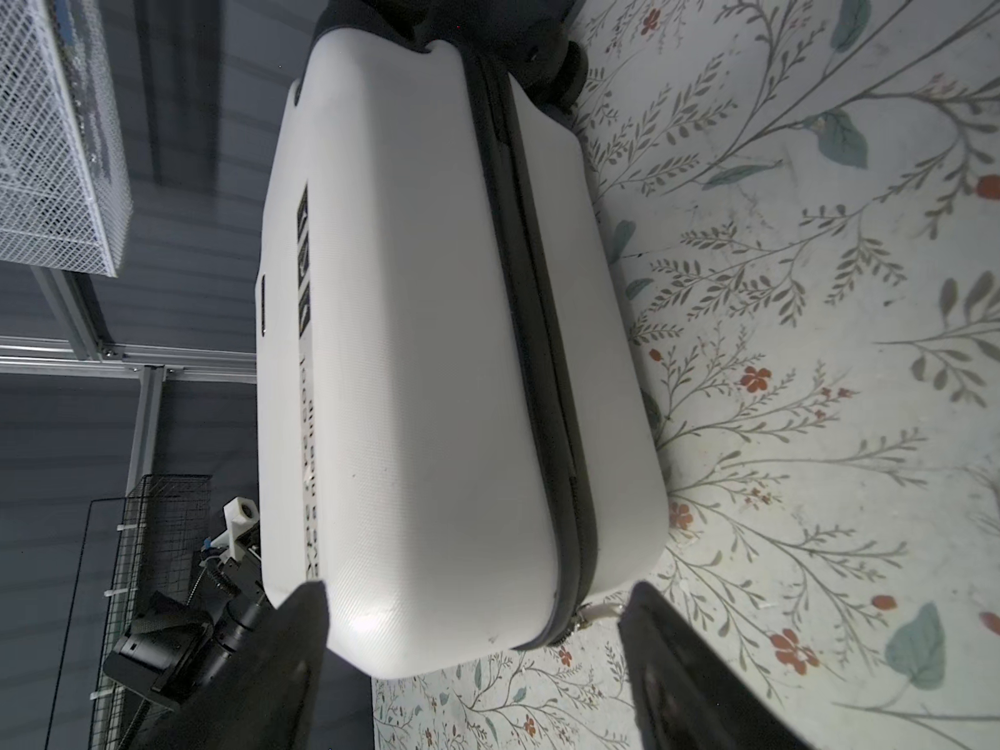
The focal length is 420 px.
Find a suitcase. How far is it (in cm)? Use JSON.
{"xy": [474, 504], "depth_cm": 17.5}
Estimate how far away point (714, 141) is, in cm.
25.5
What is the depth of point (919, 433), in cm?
17.3
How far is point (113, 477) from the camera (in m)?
0.714
